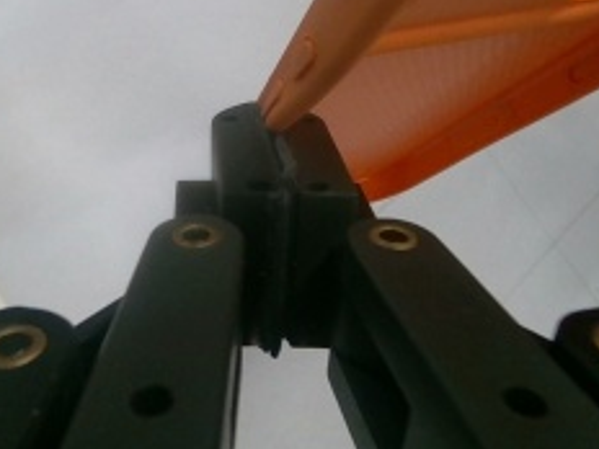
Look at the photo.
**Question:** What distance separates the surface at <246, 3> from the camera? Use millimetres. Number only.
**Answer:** 337

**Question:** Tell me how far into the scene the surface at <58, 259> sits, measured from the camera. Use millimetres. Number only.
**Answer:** 245

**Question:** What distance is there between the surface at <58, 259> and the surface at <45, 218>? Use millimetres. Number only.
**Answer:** 20

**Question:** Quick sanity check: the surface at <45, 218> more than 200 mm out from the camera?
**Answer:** yes

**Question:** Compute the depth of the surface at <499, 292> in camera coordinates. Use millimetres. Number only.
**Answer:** 370

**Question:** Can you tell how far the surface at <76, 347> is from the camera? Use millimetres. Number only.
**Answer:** 63

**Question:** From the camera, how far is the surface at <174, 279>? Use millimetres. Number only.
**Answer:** 71

